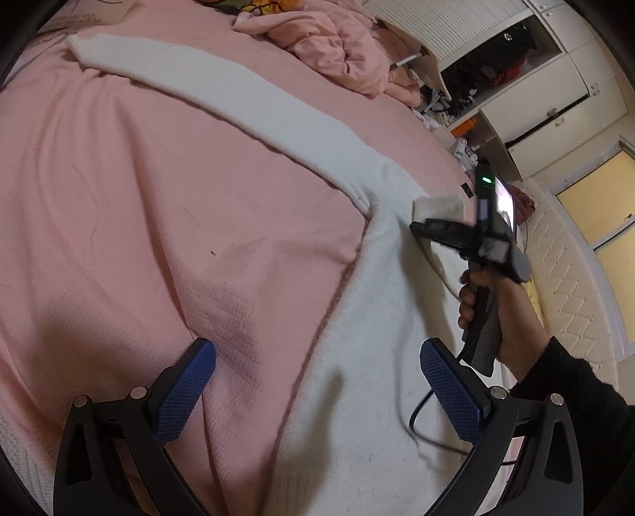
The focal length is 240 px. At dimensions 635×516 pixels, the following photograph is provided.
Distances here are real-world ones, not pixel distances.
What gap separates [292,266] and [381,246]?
4.17 inches

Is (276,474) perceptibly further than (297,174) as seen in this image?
No

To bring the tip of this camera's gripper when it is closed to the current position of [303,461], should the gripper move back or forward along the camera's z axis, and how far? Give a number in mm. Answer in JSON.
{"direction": "back", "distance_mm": 20}

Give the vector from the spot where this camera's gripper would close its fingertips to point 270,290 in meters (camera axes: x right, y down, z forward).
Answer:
(-0.028, -0.023, 0.014)

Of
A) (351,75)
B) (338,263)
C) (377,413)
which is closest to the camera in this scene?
(377,413)

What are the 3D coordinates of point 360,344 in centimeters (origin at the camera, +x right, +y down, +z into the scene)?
(3.2, 5.5, 17.3)

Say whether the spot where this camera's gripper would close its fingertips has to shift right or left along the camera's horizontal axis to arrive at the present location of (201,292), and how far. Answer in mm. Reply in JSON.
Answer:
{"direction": "left", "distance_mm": 57}

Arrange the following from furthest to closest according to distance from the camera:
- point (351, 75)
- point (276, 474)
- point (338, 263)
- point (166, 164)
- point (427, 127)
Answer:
point (427, 127) > point (351, 75) > point (338, 263) > point (166, 164) > point (276, 474)

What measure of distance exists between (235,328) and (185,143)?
0.139 meters

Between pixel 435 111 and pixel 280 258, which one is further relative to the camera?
pixel 435 111

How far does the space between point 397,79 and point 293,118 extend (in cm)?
96.8

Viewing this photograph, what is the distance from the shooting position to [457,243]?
221mm

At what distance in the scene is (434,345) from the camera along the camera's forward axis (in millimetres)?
92

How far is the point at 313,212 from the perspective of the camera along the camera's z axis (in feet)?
0.661

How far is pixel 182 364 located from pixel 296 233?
0.401 ft

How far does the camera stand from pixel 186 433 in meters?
0.082

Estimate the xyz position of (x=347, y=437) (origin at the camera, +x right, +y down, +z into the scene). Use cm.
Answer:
(2.0, 11.1, 13.3)

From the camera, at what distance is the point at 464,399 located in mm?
64

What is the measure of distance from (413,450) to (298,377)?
0.137 m

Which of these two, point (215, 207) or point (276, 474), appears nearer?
point (276, 474)

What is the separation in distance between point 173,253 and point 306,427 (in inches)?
4.78

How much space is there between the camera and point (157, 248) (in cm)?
10.8

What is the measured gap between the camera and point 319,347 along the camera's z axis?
0.150 metres

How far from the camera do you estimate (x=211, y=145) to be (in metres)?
0.160

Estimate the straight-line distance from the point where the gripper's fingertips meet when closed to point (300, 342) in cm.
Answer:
2.0

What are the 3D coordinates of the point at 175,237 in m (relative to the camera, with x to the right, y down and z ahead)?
(-0.076, -0.017, 0.115)

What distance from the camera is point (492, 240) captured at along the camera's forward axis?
180mm
